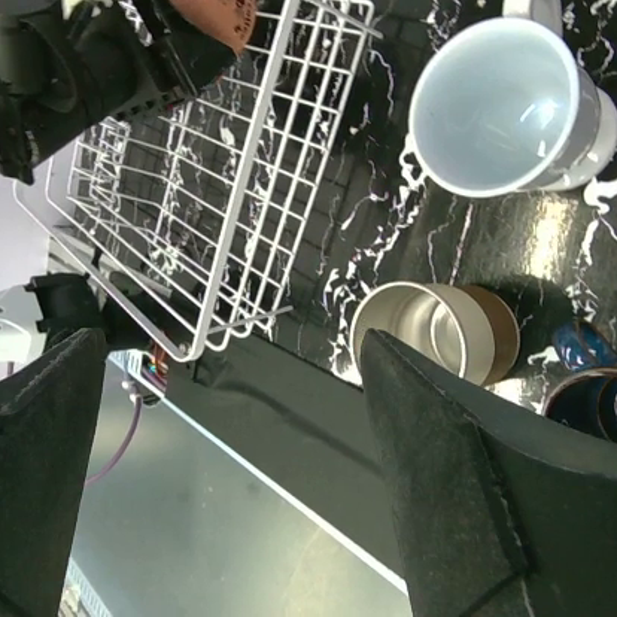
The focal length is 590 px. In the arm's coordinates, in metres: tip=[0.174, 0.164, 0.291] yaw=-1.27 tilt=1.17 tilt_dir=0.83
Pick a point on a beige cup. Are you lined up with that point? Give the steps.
Beige cup: at (462, 327)
Spot straight below the gripper: (609, 312)
Gap right in the image ≈ -0.047 m
Gap up in the image ≈ -0.006 m
Image right, in the arm's axes = (cos(yaw), sin(yaw)) = (cos(-1.27), sin(-1.27)) = (0.296, -0.955)
Image up, in the arm's axes = (-sin(yaw), cos(yaw)) = (0.955, 0.296)
Move = gap right × image right + gap up × image up = -0.047 × (0.296, -0.955) + (-0.006) × (0.955, 0.296) = (-0.020, 0.043) m
Goal = tip + move = (0.174, 0.164) + (-0.020, 0.043) = (0.154, 0.207) m
Length of the move = √((-0.020)² + 0.043²) = 0.047 m
Lined up (within 0.02 m)? 0.047 ≥ 0.02, so no
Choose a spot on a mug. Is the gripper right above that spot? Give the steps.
Mug: at (508, 116)
Spot straight below the gripper: (609, 312)
Gap right in the image ≈ -0.037 m
Gap up in the image ≈ 0.114 m
Image right, in the arm's axes = (cos(yaw), sin(yaw)) = (cos(-1.27), sin(-1.27)) = (0.296, -0.955)
Image up, in the arm's axes = (-sin(yaw), cos(yaw)) = (0.955, 0.296)
Move = gap right × image right + gap up × image up = -0.037 × (0.296, -0.955) + 0.114 × (0.955, 0.296) = (0.098, 0.069) m
Goal = tip + move = (0.174, 0.164) + (0.098, 0.069) = (0.272, 0.233) m
Length of the move = √(0.098² + 0.069²) = 0.120 m
Lined up (within 0.02 m)? 0.120 ≥ 0.02, so no
